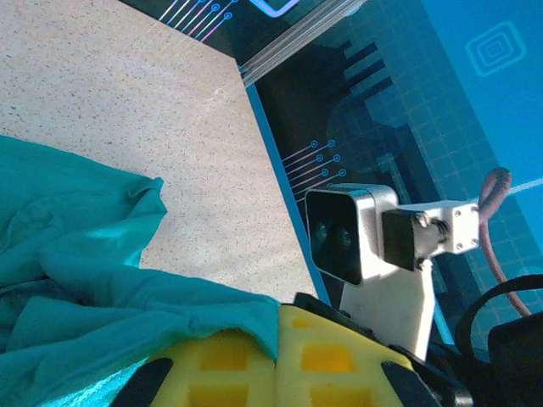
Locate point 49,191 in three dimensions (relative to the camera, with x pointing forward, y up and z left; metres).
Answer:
(0.350, 0.013, 0.238)

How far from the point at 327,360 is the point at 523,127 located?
0.66m

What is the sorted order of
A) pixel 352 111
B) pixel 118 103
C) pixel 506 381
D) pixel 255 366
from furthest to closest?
pixel 352 111 > pixel 118 103 > pixel 506 381 > pixel 255 366

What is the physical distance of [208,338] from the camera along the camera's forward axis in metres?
0.07

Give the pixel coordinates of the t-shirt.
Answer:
(76, 272)

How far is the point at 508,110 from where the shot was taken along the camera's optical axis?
1.867 ft

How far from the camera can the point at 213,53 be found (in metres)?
0.75

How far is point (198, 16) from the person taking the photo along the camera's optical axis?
2.141 ft

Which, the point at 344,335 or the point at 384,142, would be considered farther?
the point at 384,142

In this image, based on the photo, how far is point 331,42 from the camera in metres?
0.75

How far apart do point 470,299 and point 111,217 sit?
2.019 feet

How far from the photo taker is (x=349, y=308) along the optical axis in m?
0.17

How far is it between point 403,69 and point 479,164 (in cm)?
24.1

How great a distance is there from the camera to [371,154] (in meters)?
0.71

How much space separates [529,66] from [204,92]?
58.0 cm

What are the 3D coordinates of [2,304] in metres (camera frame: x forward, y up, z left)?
(0.265, -0.083, 0.218)

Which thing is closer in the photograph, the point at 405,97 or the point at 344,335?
the point at 344,335

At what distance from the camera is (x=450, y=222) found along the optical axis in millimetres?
133
